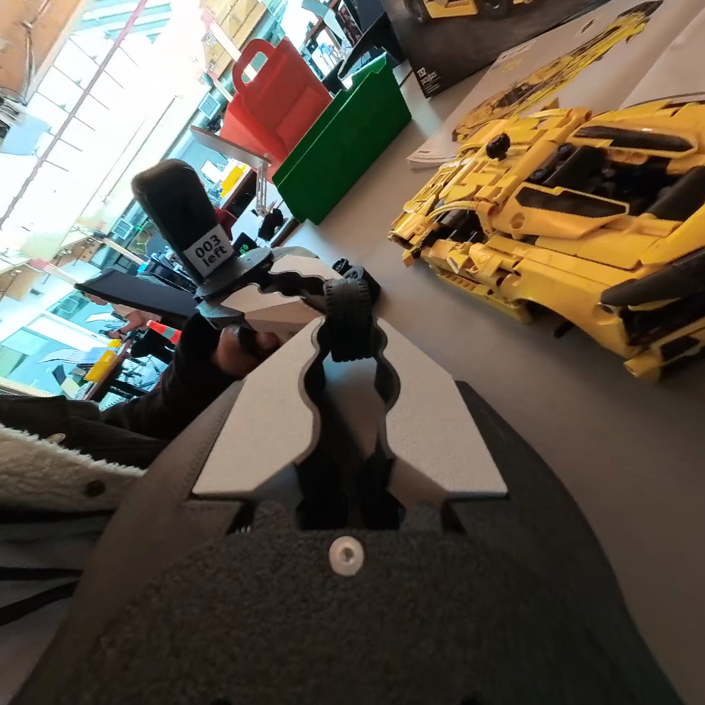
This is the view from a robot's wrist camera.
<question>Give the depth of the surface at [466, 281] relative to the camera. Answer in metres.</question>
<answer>0.234</answer>
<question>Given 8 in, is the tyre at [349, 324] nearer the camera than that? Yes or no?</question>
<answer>yes</answer>
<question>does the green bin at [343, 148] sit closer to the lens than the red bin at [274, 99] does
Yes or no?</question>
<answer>yes</answer>
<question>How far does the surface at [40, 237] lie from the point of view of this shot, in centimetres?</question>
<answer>478.3</answer>
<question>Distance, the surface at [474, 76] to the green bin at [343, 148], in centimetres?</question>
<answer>22.7</answer>
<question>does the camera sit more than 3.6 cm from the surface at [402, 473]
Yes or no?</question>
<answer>yes</answer>
